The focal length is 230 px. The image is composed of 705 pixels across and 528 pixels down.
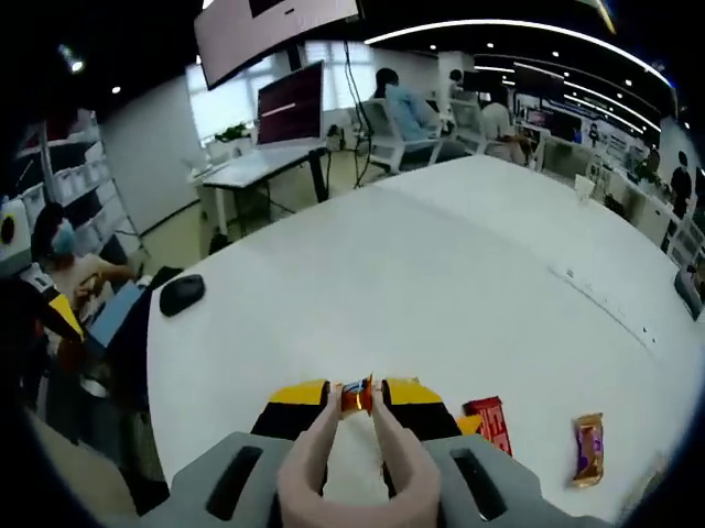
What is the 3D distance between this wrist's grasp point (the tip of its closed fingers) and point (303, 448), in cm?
8.1

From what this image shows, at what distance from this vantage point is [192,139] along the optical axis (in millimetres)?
2762

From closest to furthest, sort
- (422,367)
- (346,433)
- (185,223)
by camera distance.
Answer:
1. (346,433)
2. (422,367)
3. (185,223)

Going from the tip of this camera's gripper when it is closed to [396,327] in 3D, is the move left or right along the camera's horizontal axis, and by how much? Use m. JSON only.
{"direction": "right", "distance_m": 0.031}

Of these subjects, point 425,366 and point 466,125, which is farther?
point 466,125

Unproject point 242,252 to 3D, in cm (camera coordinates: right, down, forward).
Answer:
(-21.1, -3.8, 40.0)

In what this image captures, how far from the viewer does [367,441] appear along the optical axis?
15.6 centimetres

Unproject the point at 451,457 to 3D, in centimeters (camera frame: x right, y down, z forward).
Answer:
(2.6, 5.1, 4.6)

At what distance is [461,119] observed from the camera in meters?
1.72

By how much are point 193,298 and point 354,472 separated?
1.077 feet

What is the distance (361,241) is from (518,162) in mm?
2384

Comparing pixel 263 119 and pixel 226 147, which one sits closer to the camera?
pixel 263 119

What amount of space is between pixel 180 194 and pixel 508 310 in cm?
465.2

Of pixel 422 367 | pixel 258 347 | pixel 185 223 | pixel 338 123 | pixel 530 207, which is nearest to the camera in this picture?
pixel 422 367

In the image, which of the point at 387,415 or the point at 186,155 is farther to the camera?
the point at 186,155

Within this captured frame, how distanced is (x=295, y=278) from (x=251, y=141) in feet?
6.44

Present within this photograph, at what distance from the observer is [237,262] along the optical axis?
377mm

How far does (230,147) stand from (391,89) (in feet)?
4.59

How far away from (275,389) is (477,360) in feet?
0.66

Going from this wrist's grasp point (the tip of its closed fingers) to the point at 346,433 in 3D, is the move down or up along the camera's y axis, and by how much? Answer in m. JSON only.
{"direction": "down", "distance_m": 0.081}

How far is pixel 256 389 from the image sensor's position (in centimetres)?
20.0

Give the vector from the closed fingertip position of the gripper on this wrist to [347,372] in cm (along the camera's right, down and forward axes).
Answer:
(-1.9, 4.0, 8.2)

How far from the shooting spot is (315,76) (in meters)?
0.43

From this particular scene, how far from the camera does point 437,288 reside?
27.7 centimetres

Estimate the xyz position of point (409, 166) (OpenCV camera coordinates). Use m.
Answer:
(0.378, -0.756, 1.515)

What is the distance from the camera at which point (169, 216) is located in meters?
3.17

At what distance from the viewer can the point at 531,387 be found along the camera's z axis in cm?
15.9
